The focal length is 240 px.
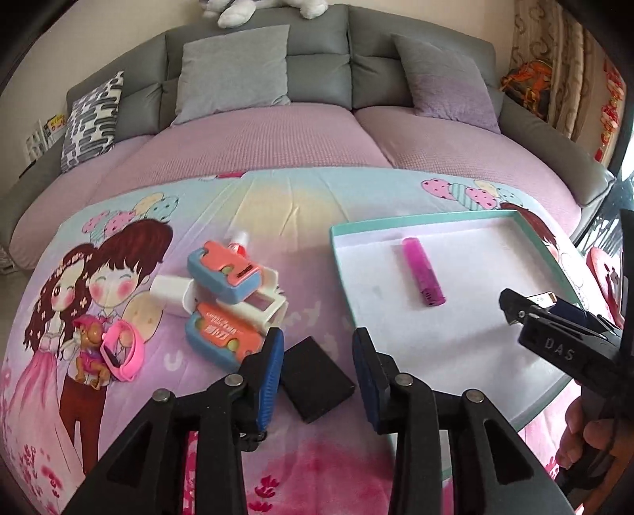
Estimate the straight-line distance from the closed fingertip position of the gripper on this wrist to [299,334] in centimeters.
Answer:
7.1

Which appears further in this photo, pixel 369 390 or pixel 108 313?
pixel 108 313

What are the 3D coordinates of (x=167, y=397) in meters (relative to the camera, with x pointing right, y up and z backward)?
(-0.052, -0.043, -0.065)

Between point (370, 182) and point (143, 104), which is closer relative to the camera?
point (370, 182)

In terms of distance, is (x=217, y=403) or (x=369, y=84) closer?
(x=217, y=403)

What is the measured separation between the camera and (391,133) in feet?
1.735

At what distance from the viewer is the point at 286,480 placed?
0.402 feet

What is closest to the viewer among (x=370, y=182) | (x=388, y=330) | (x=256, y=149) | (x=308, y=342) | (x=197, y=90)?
(x=308, y=342)

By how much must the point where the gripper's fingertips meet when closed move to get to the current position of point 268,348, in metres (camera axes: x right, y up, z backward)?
(-0.021, 0.001, 0.028)

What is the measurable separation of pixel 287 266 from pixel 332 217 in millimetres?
87

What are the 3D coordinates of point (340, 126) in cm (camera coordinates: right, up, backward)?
(6.2, 36.1, -52.1)

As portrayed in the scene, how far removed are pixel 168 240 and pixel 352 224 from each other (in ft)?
0.717

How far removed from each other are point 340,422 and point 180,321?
167mm

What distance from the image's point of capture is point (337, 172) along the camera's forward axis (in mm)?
349

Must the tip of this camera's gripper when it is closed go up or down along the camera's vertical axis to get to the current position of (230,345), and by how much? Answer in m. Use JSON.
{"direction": "down", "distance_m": 0.021}

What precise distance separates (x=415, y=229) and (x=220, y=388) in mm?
244

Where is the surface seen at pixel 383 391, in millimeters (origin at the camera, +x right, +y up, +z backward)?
(23, -41, -74)

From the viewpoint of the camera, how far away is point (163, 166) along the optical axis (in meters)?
0.417

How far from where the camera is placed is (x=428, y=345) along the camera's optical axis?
183 mm

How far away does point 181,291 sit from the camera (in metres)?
0.178

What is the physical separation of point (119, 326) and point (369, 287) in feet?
0.847

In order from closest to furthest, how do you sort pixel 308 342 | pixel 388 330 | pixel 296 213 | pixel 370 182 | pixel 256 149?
pixel 308 342, pixel 388 330, pixel 296 213, pixel 370 182, pixel 256 149

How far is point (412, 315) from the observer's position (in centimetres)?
20.1

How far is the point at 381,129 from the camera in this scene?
22.34 inches

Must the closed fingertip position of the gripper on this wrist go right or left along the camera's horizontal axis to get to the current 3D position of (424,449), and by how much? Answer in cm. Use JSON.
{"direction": "right", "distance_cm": 2.9}

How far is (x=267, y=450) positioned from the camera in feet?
0.452

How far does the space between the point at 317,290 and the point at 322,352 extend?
0.231 ft
